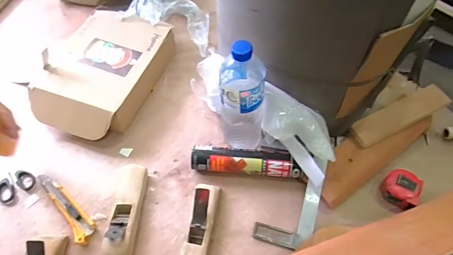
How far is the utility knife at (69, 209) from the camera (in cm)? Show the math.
Opposite edges: (43, 175), (84, 244)
Physical span parallel to the image plane ≈ 15.1 cm
Span in the image = √((84 − 43)² + (244 − 175)²) = 80 px
Focal length ≈ 340 px
Depth = focal length × physical span / span in the image = 340 × 15.1 / 80 = 64.2 cm
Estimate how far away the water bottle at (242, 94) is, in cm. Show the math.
Opposite edges: (244, 39), (237, 148)
Physical span parallel to the image plane ≈ 19.1 cm
Span in the image = √((244 − 237)² + (148 − 39)²) = 109 px
Depth = focal length × physical span / span in the image = 340 × 19.1 / 109 = 59.6 cm
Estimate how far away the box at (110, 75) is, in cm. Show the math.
Opposite edges: (133, 17), (63, 131)
Physical span parallel to the image plane ≈ 30.0 cm
Span in the image = √((133 − 63)² + (131 − 17)²) = 134 px
Depth = focal length × physical span / span in the image = 340 × 30.0 / 134 = 76.1 cm
